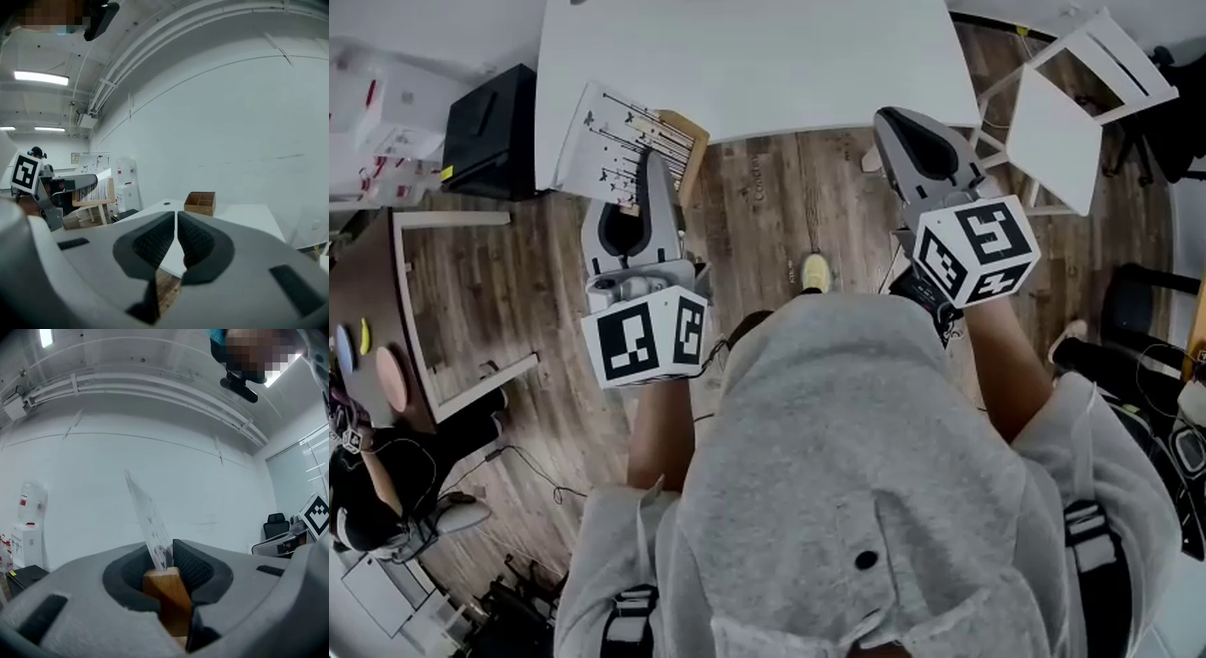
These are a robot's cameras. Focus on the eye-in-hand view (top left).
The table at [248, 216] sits 1.3 ft from the camera.
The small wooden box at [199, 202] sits 1.9 ft from the camera.
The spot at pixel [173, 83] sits 3.6 ft from the camera.
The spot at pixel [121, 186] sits 5.1 ft from the camera.
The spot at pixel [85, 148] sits 15.2 ft from the camera.
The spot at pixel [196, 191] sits 3.2 ft from the camera.
